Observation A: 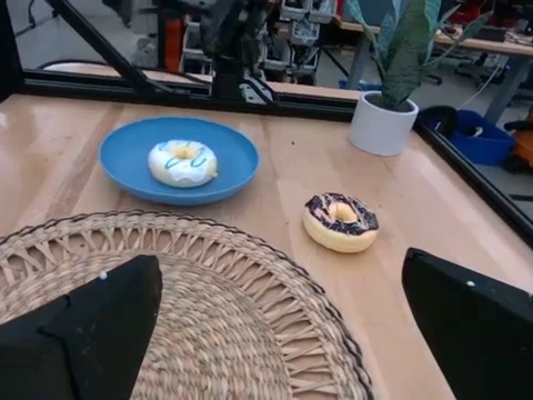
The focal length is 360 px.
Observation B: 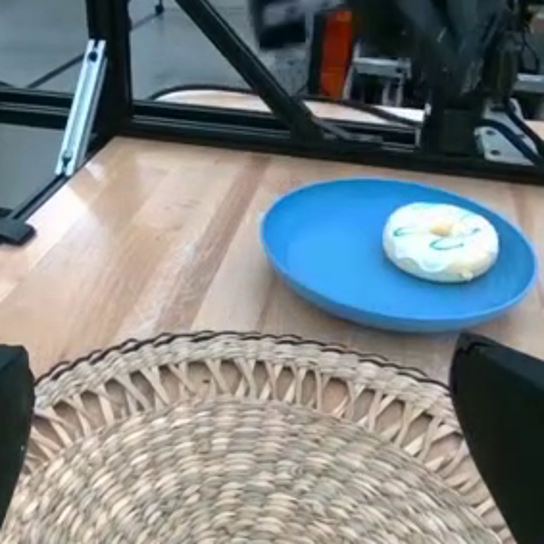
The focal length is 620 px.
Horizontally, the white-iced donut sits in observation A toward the left.
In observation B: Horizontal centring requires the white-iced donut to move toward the left.
